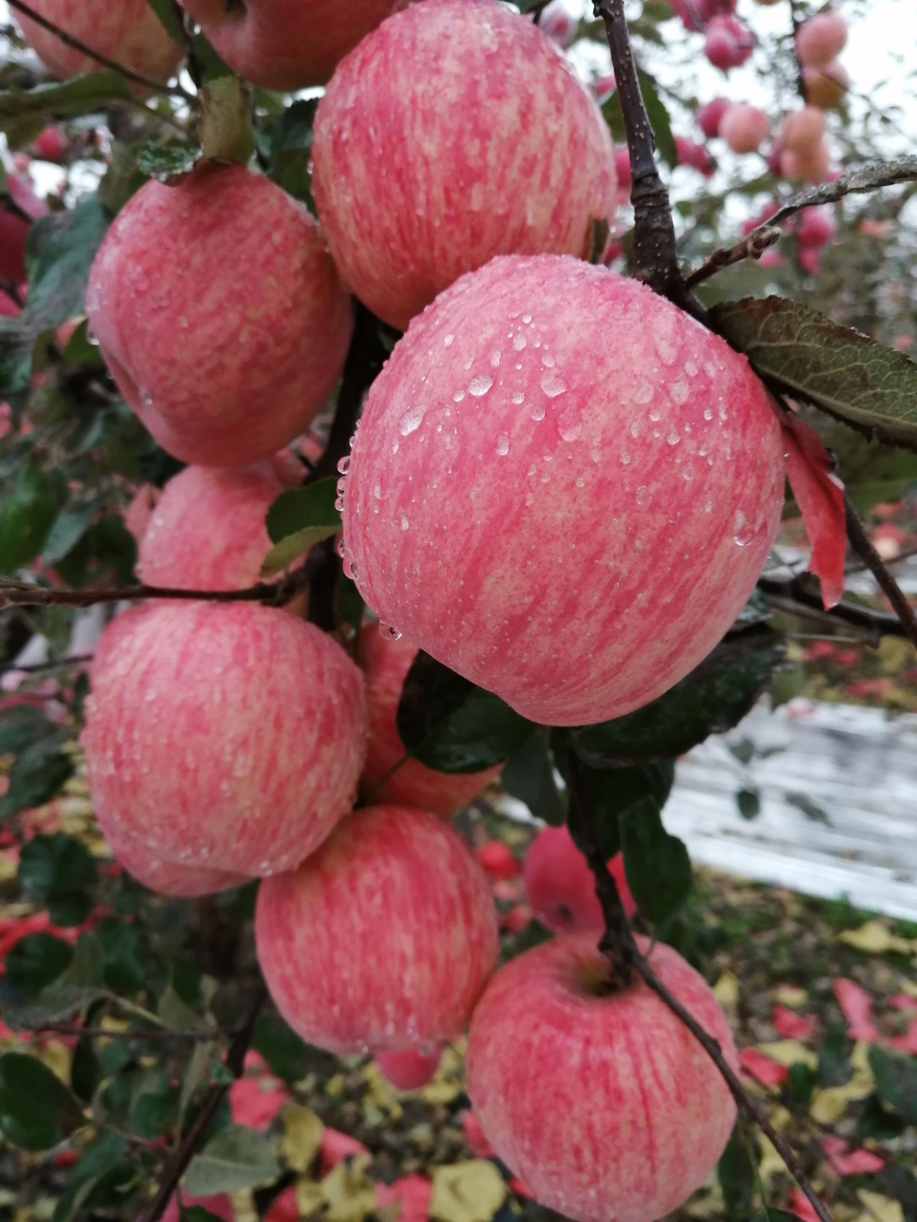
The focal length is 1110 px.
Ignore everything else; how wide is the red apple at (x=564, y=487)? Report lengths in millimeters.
~79 mm
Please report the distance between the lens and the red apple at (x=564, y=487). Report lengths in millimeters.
~182 mm
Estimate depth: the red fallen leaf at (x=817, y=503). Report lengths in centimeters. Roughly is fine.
~20 cm
